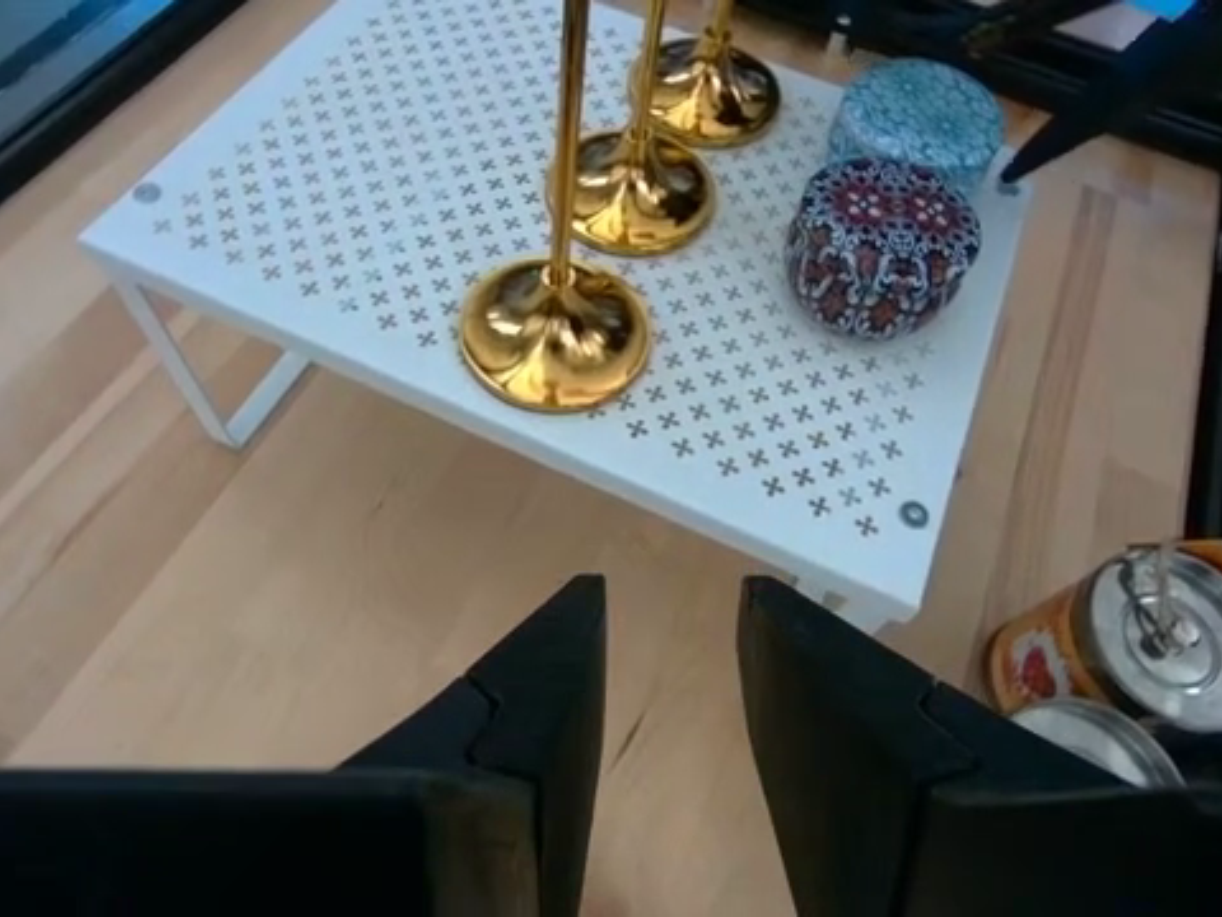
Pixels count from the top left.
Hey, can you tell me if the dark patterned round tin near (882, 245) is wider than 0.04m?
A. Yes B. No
A

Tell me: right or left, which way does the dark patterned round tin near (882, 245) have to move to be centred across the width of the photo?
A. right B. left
B

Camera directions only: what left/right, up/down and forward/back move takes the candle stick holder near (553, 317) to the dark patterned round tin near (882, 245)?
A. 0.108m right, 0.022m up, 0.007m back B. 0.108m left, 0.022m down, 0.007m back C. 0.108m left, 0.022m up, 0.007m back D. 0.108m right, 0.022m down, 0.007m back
A

